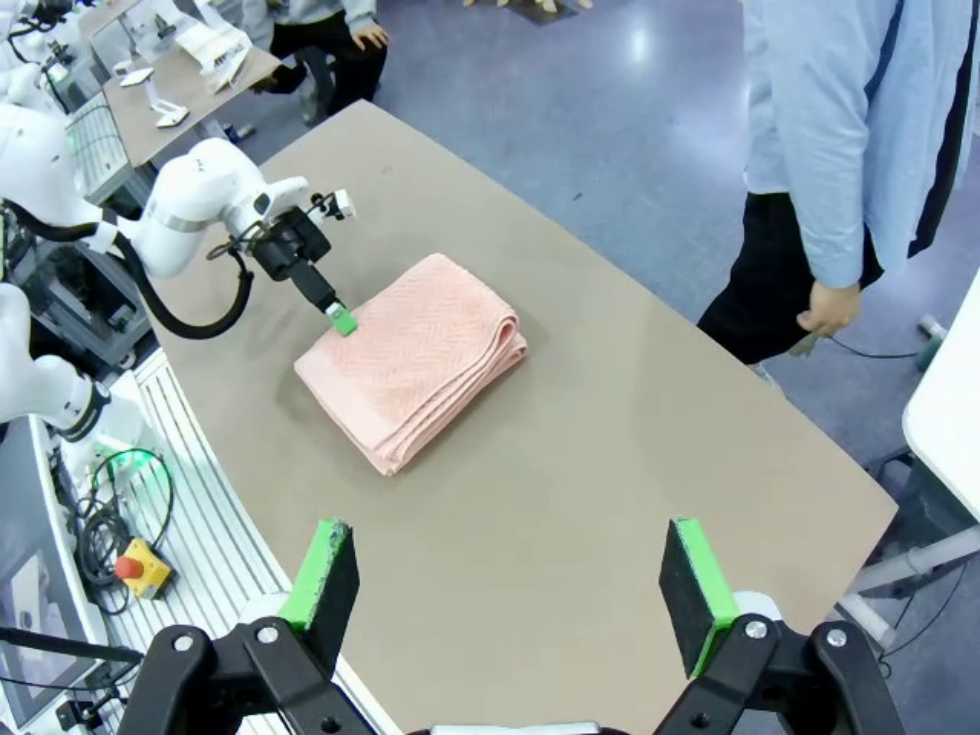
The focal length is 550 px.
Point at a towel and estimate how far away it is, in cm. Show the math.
Location: (437, 336)
Edges: (339, 423), (487, 288)
Size in pixels = sqrt((487 - 339)^2 + (423 - 288)^2) = 200 px
True size: about 24.6 cm
Depth = focal length * true size / size in pixels = 550 * 24.6 / 200 = 67.7 cm
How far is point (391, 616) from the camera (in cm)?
58.1
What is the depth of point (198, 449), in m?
0.89
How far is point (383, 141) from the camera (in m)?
0.96
